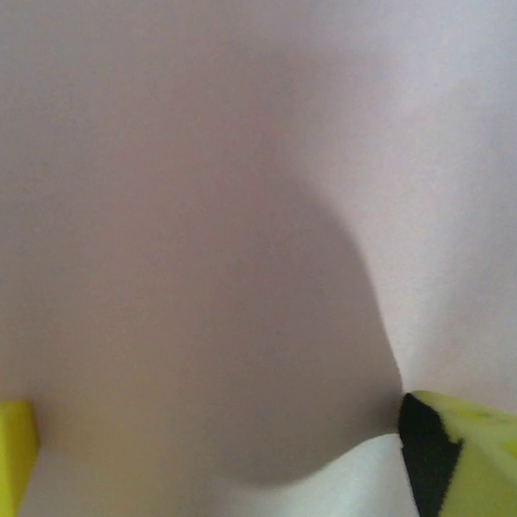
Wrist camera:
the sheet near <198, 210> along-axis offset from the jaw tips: 9 millimeters
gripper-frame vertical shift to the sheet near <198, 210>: 44 millimeters up
